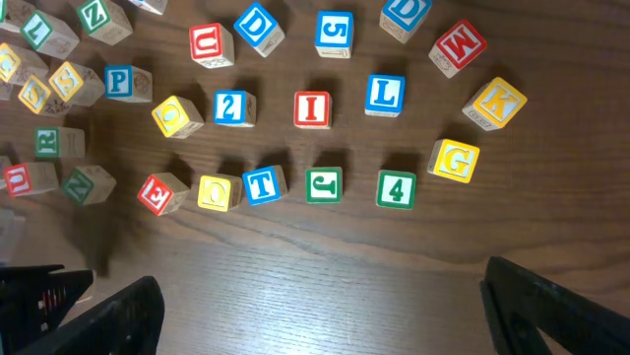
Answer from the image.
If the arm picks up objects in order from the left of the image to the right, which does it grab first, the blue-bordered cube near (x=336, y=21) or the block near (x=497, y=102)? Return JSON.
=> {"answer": "the blue-bordered cube"}
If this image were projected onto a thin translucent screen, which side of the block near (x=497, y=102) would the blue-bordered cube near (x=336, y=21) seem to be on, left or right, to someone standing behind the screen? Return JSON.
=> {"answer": "right"}
